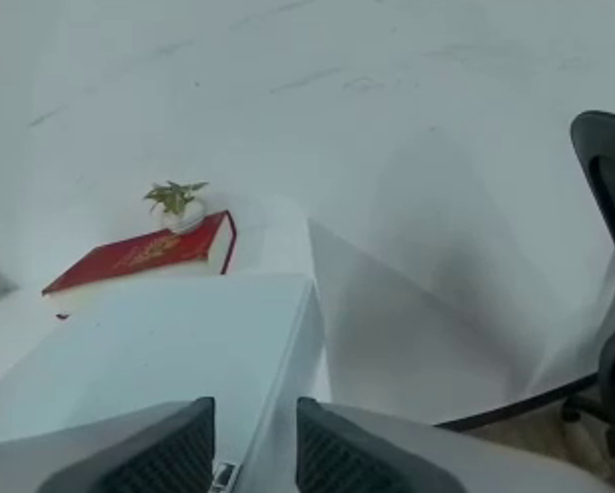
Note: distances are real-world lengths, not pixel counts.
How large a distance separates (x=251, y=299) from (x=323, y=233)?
33.0cm

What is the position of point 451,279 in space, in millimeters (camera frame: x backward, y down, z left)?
(-552, 61, -272)

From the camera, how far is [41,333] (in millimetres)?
348

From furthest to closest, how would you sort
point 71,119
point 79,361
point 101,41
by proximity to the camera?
1. point 71,119
2. point 101,41
3. point 79,361

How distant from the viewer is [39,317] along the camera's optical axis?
39.1 centimetres

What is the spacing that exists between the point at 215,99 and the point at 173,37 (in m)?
0.114

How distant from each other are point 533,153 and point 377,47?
31.8 centimetres

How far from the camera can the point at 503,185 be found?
0.480 metres

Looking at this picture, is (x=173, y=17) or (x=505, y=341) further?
(x=505, y=341)

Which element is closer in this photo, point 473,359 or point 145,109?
point 145,109

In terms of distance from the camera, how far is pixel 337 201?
0.482m

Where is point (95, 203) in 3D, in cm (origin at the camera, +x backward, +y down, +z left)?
(-45.8, -8.0, 37.8)

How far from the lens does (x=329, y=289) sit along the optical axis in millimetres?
549

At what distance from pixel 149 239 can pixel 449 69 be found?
1.770 ft

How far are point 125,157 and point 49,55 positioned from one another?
0.229 metres

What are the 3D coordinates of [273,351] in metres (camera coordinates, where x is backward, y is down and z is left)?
(-0.147, 0.053, 0.016)

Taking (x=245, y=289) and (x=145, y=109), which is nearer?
(x=245, y=289)

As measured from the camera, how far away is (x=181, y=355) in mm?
151

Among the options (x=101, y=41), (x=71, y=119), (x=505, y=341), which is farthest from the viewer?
(x=505, y=341)

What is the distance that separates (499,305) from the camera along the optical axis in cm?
58.7

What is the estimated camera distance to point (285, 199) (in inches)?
18.79

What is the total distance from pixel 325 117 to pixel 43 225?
1.881 feet

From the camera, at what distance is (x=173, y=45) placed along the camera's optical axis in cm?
36.4
